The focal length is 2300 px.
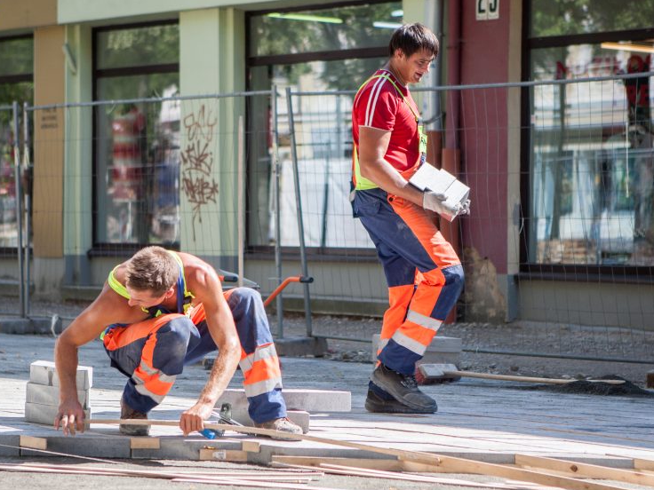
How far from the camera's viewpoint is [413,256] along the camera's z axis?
1155 centimetres

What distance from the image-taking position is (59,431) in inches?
417

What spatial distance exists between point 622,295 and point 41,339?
5.26 metres

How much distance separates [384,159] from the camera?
38.4 ft

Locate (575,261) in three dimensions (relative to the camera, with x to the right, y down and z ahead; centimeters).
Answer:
(235, 16, 2177)

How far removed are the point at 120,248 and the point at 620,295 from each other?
8854 millimetres

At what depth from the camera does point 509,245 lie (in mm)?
22214

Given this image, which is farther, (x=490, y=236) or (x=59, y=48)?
(x=59, y=48)

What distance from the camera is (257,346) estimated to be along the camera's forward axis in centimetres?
1015

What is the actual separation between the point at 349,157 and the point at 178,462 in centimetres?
1502

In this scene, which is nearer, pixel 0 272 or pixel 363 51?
pixel 363 51

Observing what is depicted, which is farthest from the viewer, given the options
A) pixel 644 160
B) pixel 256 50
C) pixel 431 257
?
pixel 256 50

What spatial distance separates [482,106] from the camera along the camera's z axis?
22.4 metres

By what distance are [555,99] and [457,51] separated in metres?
1.08

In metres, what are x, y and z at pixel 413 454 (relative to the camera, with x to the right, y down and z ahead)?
(0.35, 0.85, 9.34)

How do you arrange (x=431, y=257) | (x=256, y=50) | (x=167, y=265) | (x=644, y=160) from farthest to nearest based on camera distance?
(x=256, y=50), (x=644, y=160), (x=431, y=257), (x=167, y=265)

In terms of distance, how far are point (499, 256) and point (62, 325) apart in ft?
14.0

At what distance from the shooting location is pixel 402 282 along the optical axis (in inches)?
468

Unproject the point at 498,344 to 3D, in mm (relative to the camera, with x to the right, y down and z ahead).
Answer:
(1476, 863, 19849)

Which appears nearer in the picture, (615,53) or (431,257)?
(431,257)

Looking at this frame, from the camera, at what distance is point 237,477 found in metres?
9.28

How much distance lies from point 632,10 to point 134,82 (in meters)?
8.49

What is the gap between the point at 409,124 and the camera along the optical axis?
1194cm
